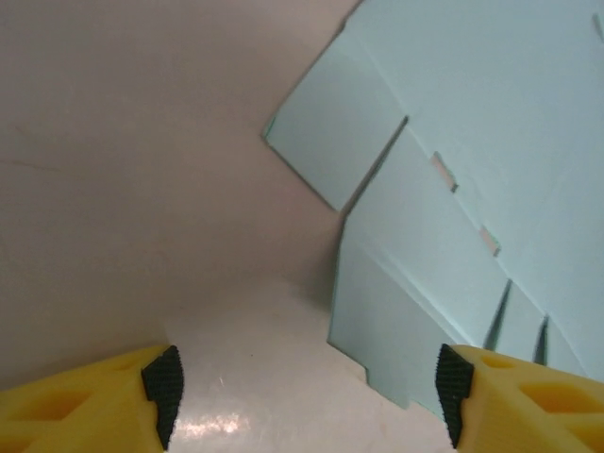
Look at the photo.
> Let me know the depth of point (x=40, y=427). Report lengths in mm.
59mm
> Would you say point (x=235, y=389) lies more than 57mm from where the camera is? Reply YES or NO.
YES
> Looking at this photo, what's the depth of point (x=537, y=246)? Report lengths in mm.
193mm
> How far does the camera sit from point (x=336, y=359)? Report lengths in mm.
125mm
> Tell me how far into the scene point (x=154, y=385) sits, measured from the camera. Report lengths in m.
0.08m
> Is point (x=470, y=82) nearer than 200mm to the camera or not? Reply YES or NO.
YES
